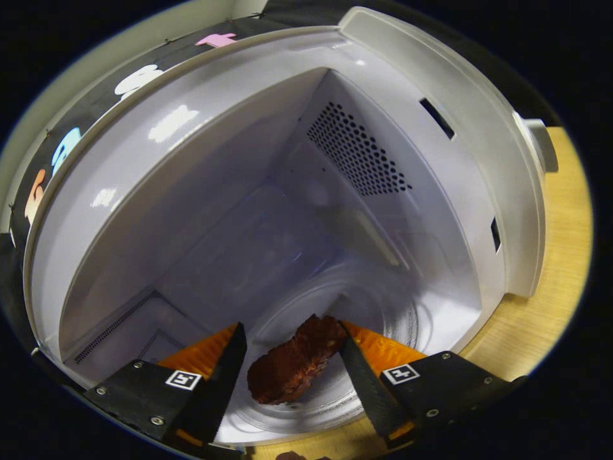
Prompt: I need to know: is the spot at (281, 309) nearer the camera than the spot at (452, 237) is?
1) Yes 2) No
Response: 2

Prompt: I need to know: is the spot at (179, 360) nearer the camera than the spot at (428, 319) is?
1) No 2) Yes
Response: 2

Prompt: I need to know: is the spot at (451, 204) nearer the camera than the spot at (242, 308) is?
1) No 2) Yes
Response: 2

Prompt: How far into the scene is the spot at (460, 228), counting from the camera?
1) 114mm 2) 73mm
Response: 2

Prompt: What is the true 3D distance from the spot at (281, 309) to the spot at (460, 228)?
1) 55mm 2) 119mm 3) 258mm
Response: 3

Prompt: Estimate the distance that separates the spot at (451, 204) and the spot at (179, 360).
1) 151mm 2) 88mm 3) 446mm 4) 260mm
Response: 1

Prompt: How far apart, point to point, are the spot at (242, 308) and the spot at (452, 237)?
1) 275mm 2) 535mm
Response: 1

